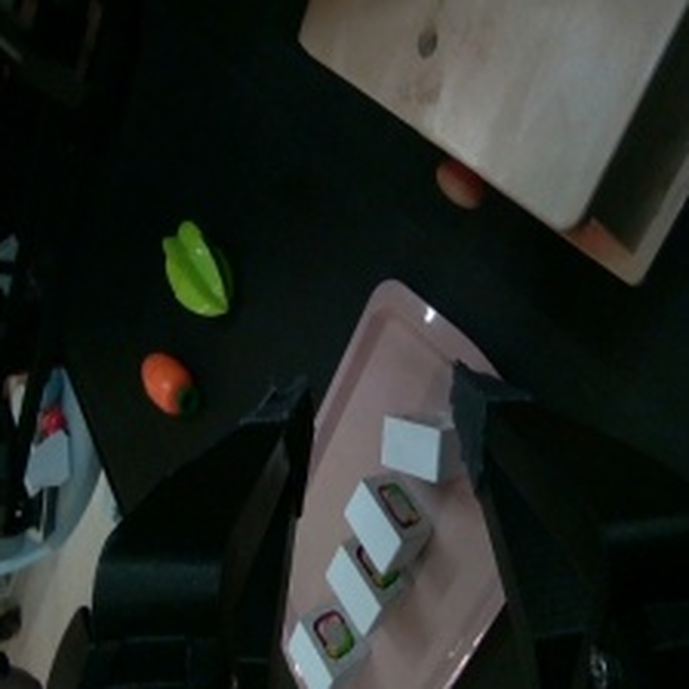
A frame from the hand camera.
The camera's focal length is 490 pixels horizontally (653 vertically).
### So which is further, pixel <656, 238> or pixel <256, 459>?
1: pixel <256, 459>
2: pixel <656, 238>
2

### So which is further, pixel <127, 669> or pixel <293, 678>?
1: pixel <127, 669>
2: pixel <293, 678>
2

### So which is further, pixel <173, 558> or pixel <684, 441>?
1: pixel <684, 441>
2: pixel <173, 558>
1

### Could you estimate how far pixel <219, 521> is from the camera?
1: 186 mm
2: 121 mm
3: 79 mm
3

